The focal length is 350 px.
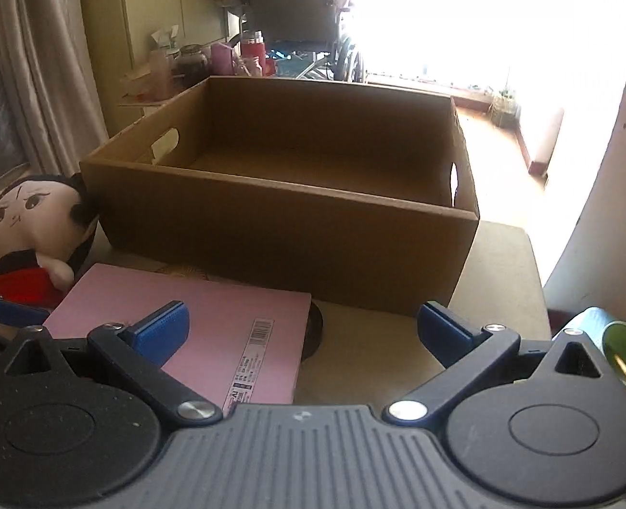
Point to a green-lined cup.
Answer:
(623, 349)

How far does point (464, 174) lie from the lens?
1.039ft

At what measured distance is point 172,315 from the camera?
11.7 centimetres

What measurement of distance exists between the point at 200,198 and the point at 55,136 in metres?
1.156

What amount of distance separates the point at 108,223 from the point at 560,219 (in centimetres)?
106.5

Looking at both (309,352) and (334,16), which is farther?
(334,16)

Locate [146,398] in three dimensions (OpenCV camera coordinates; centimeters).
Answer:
(-3.3, 3.0, 6.4)

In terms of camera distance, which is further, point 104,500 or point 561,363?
point 561,363

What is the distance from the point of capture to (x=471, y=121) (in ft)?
7.019

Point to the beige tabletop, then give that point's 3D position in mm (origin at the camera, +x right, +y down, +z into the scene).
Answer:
[503, 263], at (221, 13, 379)

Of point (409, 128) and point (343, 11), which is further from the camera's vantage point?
point (343, 11)

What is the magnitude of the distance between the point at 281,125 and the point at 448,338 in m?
0.490

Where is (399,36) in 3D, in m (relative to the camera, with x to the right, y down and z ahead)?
(0.603, -1.474, 2.100)

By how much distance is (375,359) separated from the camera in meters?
0.294

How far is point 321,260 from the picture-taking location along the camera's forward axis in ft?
1.010

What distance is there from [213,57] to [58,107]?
0.599 metres

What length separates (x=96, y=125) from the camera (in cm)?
112.4

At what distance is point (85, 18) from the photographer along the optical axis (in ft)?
3.540

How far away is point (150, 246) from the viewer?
1.204 feet
